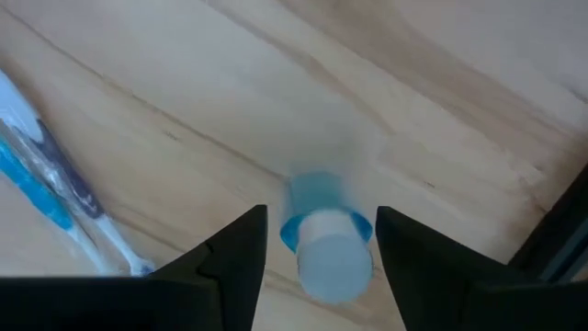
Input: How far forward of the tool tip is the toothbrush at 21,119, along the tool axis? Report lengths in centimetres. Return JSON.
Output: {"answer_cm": 6.1}
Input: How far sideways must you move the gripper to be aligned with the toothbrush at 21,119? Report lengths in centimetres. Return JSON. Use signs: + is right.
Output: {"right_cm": -15.6}
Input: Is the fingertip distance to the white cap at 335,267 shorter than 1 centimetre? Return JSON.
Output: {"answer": false}
